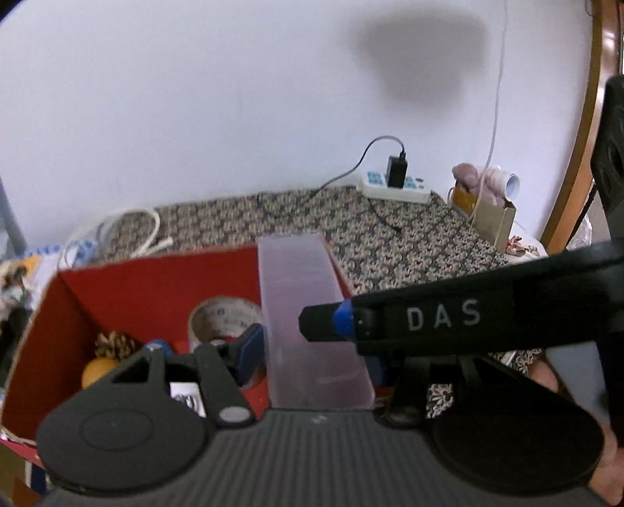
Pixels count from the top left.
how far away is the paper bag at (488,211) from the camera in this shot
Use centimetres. 56.6 centimetres.
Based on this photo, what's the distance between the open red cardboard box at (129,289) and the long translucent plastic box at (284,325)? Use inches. 8.0 inches.
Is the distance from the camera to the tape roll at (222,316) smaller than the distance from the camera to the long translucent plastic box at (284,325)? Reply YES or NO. NO.
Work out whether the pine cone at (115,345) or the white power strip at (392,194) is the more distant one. The white power strip.
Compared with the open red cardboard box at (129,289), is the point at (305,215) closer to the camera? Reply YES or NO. NO.
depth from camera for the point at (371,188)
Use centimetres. 63.2 centimetres.
